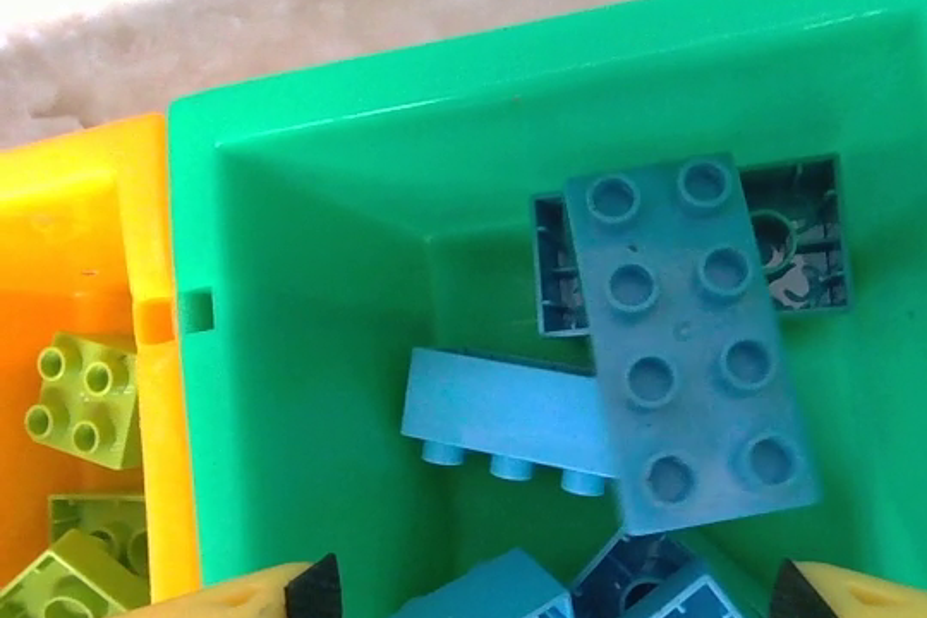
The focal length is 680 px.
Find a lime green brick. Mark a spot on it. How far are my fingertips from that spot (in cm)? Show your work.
Where the fingertips would meet: pixel (554, 597), depth ≈ 9.3 cm
Lime green brick: pixel (81, 416), depth ≈ 18.4 cm
Ahead = object depth − fingertip depth = 18.4 − 9.3 = 9.1 cm
Right of the fingertips ≈ -13.0 cm
Down from the fingertips ≈ -1.5 cm
Distance = √(ahead² + right² + down²) = √(9.1² + (-13.0)² + (-1.5)²) = 15.9 cm
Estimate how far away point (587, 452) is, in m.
0.14
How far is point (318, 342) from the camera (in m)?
0.13
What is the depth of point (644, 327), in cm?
11.9
